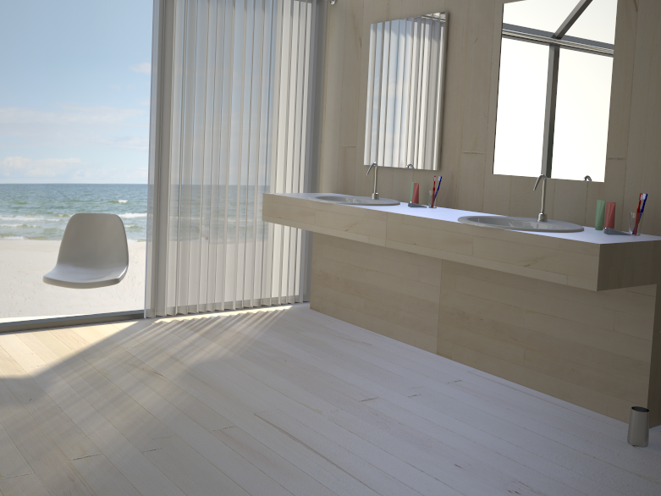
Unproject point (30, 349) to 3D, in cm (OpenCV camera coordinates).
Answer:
(-151, 51, 379)

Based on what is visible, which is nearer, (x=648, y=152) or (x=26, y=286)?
(x=648, y=152)

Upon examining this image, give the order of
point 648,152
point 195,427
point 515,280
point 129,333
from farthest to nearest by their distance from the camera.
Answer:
1. point 129,333
2. point 515,280
3. point 648,152
4. point 195,427

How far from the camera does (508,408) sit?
3271 mm

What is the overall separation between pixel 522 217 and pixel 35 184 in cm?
1184

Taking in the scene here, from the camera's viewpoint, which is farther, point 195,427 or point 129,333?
point 129,333

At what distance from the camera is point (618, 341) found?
317 cm

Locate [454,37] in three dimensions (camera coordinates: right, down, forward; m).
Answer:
(0.68, -1.14, 4.01)

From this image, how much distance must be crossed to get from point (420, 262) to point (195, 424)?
1684mm

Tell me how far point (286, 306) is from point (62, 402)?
7.03 ft

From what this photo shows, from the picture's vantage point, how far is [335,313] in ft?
15.7

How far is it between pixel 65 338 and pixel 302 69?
2192 millimetres

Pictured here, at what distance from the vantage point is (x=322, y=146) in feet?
16.6

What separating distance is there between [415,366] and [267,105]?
1914mm

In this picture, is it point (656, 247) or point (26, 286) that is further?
point (26, 286)

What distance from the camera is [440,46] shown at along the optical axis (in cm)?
407

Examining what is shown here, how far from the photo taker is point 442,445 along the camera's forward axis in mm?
2829

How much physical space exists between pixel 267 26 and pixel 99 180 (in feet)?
33.6

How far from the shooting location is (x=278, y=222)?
4545 millimetres

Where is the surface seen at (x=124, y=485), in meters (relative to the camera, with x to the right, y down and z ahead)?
(-0.64, 0.74, 2.39)

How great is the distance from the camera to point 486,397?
3.40 meters

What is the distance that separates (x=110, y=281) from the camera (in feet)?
11.9

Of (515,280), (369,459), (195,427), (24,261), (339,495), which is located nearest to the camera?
(339,495)
